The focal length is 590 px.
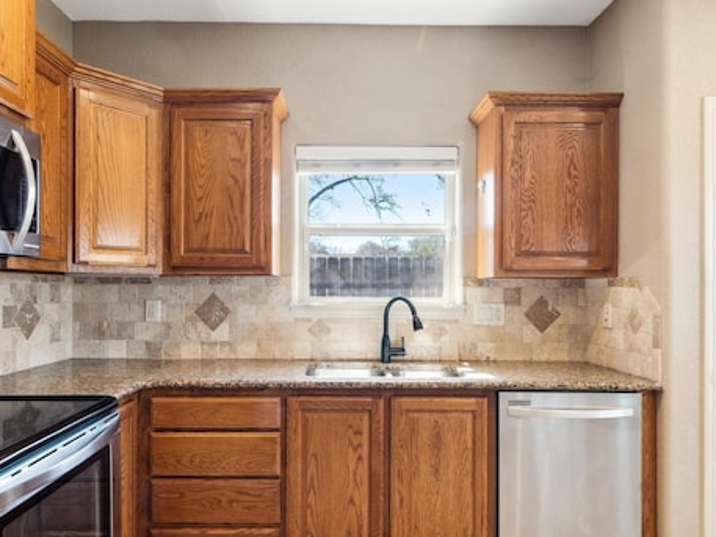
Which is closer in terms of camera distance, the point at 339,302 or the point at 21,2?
the point at 21,2

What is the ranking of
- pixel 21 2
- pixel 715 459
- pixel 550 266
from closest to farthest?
pixel 21 2, pixel 715 459, pixel 550 266

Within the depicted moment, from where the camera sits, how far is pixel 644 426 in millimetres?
2449

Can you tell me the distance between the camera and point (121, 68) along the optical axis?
316 cm

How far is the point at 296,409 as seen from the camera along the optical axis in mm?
2494

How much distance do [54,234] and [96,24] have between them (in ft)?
4.55

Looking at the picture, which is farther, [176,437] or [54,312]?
[54,312]

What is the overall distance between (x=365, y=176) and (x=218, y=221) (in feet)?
2.89

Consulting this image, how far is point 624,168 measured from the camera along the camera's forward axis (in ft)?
8.97

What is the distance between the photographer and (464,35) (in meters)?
3.18

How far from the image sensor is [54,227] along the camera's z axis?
2414 millimetres

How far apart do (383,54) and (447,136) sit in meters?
0.56

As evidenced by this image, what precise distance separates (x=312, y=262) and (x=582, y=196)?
1.43m

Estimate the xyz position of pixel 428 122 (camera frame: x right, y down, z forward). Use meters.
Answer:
(0.38, -0.79, 3.19)

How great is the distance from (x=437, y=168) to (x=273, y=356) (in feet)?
4.42

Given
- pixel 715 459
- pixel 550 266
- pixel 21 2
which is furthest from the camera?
pixel 550 266

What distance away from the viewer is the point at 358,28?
3.18m

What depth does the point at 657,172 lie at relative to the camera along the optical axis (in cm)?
245

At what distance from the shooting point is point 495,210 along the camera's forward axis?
2.80 m

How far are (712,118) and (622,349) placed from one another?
1.07 m

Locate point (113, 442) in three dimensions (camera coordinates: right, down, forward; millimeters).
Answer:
(-870, 619, 2113)

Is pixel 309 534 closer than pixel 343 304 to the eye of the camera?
Yes

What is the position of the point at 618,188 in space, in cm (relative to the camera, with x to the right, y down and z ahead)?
(123, -38, 278)
